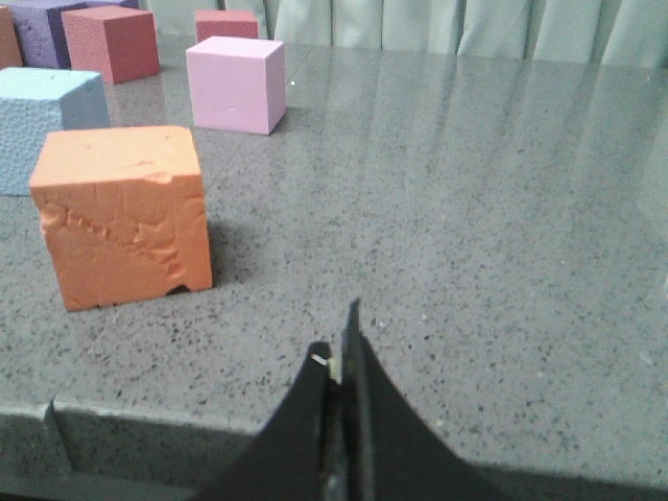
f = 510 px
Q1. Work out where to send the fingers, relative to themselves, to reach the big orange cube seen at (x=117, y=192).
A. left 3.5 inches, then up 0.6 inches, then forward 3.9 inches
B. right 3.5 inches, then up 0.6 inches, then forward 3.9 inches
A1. A.

